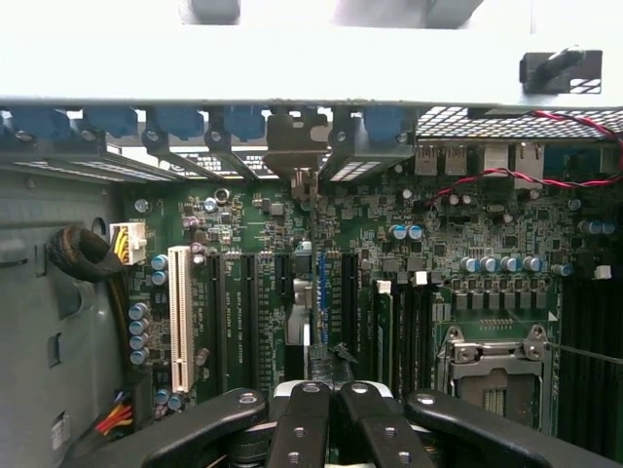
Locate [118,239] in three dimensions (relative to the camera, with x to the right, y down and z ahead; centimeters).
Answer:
(-10.4, 0.0, 20.6)

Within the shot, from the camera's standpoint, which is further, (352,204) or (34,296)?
(352,204)

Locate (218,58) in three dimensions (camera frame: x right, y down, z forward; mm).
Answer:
(-20, -39, 82)

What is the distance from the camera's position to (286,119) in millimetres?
120

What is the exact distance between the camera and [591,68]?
0.287ft

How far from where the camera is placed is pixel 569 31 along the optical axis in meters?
0.258

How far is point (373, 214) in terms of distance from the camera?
237mm

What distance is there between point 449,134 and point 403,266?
84mm

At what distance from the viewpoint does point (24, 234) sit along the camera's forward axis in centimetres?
15.6

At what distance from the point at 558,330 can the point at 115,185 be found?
29.2 centimetres

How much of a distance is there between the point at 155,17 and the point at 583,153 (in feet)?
0.924

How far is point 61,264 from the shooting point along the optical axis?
168 millimetres

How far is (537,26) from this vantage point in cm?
25.6

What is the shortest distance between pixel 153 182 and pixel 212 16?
0.112 metres

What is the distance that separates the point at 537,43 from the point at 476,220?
0.164 m

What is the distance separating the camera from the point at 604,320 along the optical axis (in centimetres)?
24.5

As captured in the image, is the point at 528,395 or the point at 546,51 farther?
the point at 528,395

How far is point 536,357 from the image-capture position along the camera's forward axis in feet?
0.795

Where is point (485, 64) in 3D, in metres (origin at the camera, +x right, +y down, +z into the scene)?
(0.039, -0.039, 0.086)

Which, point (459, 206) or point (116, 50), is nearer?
point (116, 50)

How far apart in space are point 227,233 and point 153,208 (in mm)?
47

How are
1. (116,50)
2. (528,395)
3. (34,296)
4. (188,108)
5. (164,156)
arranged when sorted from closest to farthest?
1. (116,50)
2. (188,108)
3. (164,156)
4. (34,296)
5. (528,395)

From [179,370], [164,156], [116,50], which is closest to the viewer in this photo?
[116,50]
